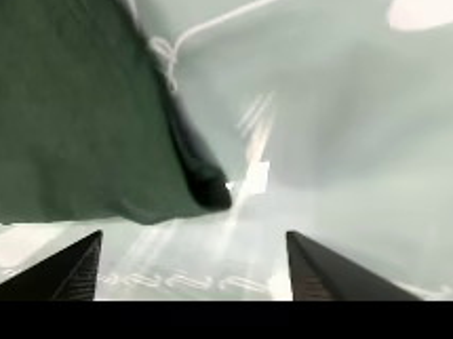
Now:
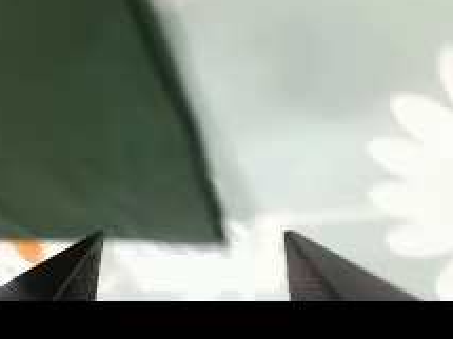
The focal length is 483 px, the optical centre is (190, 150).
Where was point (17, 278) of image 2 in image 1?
on the gripper
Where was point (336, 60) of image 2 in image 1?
out of view
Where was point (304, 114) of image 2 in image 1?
out of view
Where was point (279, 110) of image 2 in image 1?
out of view
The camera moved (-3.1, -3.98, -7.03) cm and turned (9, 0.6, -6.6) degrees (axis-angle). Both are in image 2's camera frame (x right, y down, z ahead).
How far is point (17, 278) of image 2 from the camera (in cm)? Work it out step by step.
Same point in image 1: it moves with the camera, so can't triangulate
Estimated depth ≈ 14.6 cm
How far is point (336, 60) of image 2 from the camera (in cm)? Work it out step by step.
Same point in image 1: out of view, so can't triangulate
Estimated depth ≈ 18.8 cm
